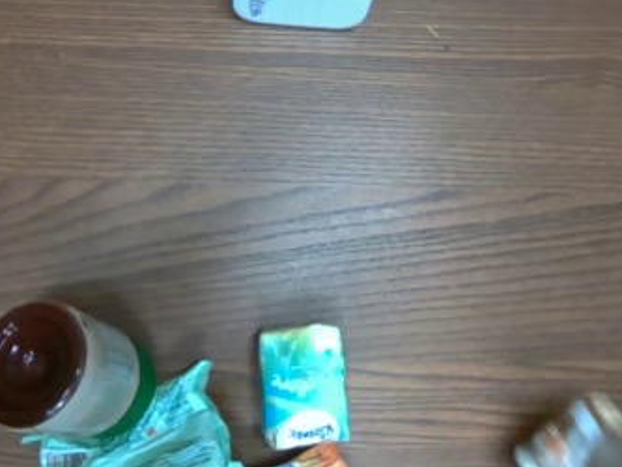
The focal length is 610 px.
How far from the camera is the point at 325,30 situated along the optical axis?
425mm

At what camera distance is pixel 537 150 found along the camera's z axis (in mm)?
436

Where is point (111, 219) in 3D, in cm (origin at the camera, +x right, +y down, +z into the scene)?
(-13.2, -0.9, 39.9)

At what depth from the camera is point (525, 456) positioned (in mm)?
400

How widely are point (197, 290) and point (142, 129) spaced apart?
113 millimetres

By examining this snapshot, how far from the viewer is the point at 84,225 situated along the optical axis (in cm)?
39.7

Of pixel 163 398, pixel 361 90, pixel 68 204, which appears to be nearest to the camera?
pixel 163 398

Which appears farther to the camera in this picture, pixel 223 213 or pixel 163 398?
pixel 223 213

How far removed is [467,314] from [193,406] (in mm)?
195

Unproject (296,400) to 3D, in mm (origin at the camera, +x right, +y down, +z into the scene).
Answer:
(-9, 104, 375)

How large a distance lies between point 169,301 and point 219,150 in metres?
0.106

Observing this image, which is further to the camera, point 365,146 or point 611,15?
point 611,15

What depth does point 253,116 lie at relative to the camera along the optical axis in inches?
16.33

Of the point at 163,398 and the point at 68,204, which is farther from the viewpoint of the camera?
the point at 68,204

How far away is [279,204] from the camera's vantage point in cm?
41.2

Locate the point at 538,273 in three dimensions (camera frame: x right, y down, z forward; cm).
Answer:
(16.1, 2.8, 43.0)

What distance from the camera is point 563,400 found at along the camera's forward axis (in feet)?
1.396

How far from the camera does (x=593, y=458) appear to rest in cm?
39.1

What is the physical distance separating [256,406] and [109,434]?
3.74 inches

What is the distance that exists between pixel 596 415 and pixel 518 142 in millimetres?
193

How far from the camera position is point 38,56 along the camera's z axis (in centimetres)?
40.2

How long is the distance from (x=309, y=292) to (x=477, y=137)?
0.162 m

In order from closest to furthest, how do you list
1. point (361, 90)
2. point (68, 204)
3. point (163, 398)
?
point (163, 398) < point (68, 204) < point (361, 90)
